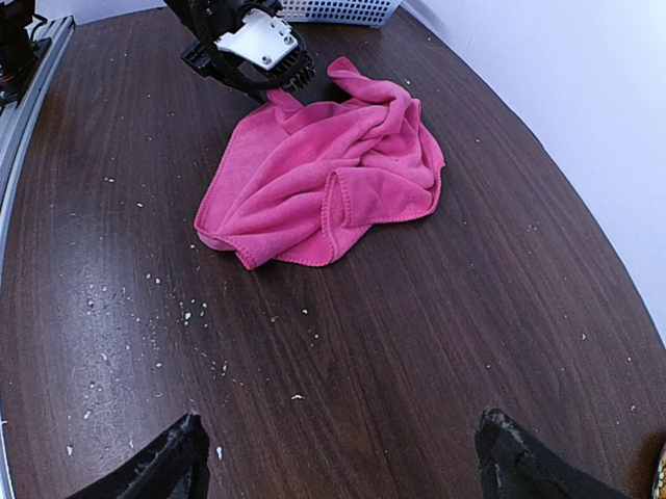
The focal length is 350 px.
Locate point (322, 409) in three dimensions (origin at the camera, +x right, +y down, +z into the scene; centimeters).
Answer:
(-1.1, 11.5, 23.3)

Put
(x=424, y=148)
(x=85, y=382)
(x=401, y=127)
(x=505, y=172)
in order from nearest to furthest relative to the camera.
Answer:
(x=85, y=382) → (x=401, y=127) → (x=424, y=148) → (x=505, y=172)

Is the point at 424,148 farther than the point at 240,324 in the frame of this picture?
Yes

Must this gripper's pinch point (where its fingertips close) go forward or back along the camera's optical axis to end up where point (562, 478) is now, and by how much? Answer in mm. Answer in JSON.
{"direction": "back", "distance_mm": 40}

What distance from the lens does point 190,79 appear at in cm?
39.8

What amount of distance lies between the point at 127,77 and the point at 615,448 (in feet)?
2.41

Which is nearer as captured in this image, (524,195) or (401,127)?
(401,127)

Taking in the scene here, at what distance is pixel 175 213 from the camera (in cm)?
29.3

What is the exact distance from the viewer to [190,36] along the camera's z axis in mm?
461

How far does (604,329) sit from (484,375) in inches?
7.30

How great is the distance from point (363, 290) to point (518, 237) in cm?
19.6

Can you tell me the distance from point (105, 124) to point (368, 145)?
1.003 feet

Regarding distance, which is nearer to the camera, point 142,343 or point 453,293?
point 142,343

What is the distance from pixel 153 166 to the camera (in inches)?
12.42

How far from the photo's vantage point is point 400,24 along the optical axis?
608 millimetres

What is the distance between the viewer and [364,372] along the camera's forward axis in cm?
25.2

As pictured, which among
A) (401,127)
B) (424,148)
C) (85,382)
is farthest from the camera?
(424,148)

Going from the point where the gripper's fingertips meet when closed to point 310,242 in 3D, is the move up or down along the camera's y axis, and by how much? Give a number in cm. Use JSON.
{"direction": "up", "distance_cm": 5.8}

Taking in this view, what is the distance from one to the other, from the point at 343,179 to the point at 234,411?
0.20 metres

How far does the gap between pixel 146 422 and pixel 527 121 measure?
0.62 meters

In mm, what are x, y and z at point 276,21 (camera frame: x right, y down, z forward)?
(-54, -197, 262)

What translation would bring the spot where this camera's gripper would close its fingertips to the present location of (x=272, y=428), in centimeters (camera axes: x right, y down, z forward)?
(-4.7, 7.1, 12.7)

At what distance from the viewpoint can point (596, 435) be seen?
24.8cm

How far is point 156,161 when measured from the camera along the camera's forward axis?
1.045ft

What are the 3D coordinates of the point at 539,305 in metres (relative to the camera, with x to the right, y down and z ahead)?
(0.204, 0.059, 0.314)

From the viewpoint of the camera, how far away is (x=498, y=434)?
0.256ft

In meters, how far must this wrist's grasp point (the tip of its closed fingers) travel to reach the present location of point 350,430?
0.16
